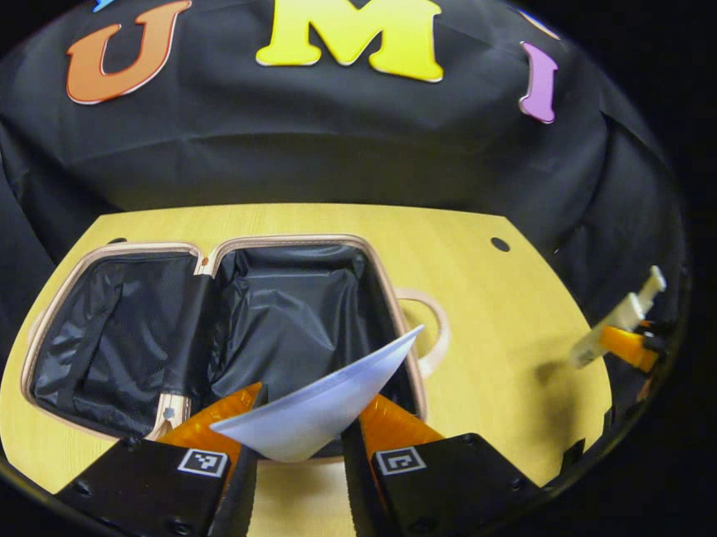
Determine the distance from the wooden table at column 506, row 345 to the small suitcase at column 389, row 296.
about 0.239 m
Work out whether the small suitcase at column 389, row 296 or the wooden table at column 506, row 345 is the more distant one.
the wooden table
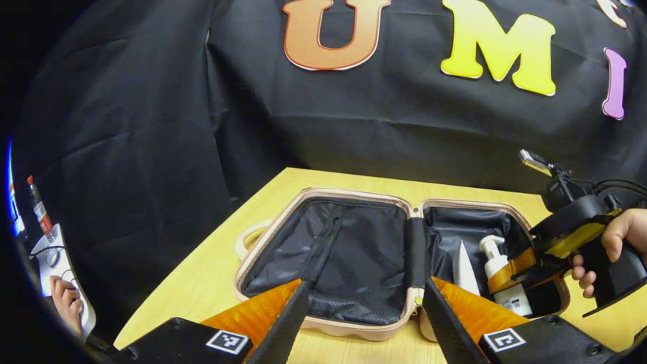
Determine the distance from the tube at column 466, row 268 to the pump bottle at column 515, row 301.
about 0.093 m
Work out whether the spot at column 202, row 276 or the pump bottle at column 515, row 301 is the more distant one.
the spot at column 202, row 276
